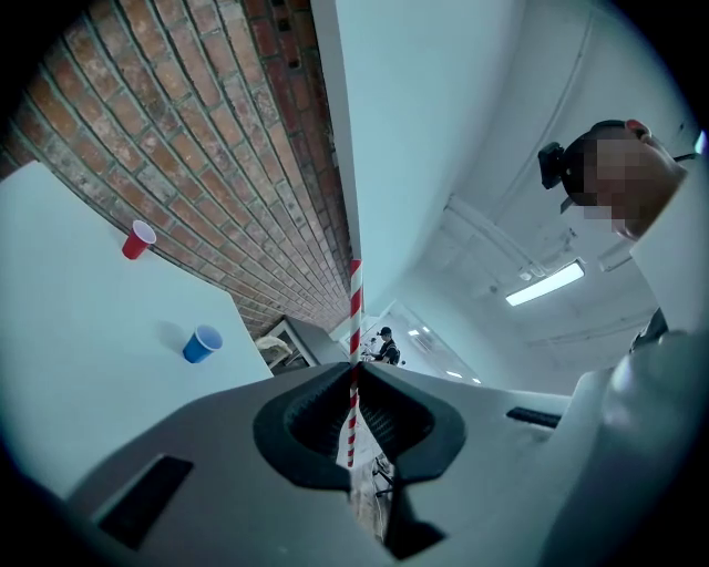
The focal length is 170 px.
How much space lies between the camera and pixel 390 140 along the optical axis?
0.529 meters

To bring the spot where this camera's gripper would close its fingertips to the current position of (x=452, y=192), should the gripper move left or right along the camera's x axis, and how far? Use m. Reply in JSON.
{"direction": "right", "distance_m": 1.096}

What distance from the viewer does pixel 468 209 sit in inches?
64.35

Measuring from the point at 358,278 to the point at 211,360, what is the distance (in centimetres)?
48.7

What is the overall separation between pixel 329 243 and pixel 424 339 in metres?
4.483

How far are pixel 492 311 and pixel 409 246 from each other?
8.483 feet

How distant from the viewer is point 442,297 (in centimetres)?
310.4

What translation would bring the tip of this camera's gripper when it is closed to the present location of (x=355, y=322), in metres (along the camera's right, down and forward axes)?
(-0.008, -0.025, 0.001)

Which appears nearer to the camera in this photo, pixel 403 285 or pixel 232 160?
pixel 232 160

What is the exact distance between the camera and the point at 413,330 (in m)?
4.680

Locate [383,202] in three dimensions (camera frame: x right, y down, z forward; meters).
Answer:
(0.155, -0.424, 0.835)

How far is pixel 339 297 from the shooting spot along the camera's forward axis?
1915 millimetres

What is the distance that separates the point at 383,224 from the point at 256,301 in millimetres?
919

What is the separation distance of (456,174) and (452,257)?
171.9 cm

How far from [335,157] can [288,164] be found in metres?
0.208

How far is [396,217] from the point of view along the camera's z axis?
3.551ft

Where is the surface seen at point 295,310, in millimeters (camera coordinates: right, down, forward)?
(-505, 248, 1367)

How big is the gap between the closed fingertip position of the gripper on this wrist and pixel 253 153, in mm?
614

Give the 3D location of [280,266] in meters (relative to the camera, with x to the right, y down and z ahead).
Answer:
(-0.401, -0.083, 0.865)

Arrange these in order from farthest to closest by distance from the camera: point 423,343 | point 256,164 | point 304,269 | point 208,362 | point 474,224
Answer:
point 423,343 > point 474,224 > point 304,269 > point 256,164 > point 208,362

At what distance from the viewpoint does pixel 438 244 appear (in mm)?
2793

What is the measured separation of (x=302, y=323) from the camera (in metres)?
1.563

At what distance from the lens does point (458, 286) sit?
3092 mm

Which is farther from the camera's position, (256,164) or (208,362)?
(256,164)

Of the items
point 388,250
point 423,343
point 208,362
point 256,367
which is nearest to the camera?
point 208,362

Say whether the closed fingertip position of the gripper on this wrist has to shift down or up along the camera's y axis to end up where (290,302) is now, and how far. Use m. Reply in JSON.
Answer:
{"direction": "down", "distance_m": 0.109}

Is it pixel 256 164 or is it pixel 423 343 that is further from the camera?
pixel 423 343
